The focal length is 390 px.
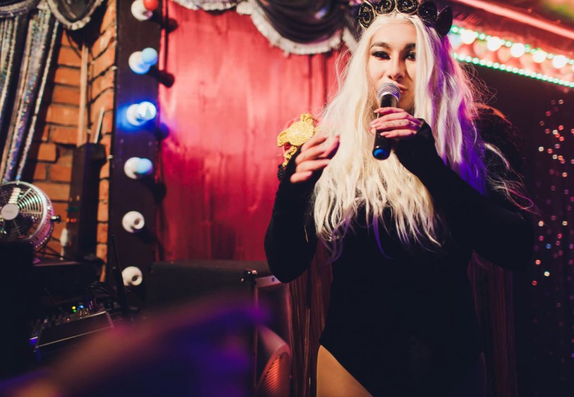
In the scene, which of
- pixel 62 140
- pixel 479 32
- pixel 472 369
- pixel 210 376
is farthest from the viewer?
pixel 479 32

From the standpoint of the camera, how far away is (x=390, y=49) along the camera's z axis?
1033 mm

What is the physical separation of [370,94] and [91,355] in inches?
44.5

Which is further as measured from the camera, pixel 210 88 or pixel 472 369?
pixel 210 88

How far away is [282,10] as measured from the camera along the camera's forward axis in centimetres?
269

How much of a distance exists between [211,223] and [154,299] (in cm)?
75

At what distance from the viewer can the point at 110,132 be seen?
2.32m

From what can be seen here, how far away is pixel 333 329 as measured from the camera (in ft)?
2.99

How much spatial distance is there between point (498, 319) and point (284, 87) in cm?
199

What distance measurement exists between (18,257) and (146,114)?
1596 mm

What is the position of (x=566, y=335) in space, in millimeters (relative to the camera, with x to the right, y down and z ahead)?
(2271, 1114, 3186)

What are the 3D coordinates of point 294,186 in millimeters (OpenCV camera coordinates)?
(15, -24, 806)

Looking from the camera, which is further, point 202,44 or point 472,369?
point 202,44

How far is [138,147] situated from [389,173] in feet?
5.81

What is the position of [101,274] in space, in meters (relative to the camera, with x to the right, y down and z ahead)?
(-1.07, 0.44, 2.26)

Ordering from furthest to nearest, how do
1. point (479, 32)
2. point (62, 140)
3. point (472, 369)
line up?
point (479, 32) → point (62, 140) → point (472, 369)

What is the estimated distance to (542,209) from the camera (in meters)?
3.32

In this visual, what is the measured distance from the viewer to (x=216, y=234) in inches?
99.9

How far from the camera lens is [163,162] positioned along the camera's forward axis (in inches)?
96.6

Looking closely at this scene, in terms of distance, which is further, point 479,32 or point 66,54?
point 479,32

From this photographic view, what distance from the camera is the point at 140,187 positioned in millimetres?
2320

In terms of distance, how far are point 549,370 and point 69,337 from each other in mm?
3377

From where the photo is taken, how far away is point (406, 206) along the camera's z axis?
3.07 ft
